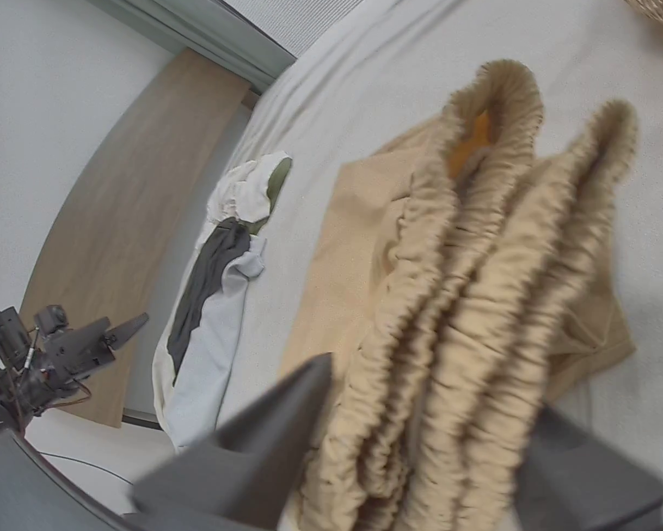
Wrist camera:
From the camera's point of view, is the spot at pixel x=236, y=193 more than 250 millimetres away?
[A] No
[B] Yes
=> B
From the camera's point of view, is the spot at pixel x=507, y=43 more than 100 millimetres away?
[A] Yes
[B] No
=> A
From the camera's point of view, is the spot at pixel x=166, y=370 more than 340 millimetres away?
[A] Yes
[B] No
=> A
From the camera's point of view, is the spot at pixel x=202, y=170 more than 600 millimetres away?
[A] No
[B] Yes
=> B
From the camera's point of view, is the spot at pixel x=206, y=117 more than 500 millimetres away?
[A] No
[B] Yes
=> B
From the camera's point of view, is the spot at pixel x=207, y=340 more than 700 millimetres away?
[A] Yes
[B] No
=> B
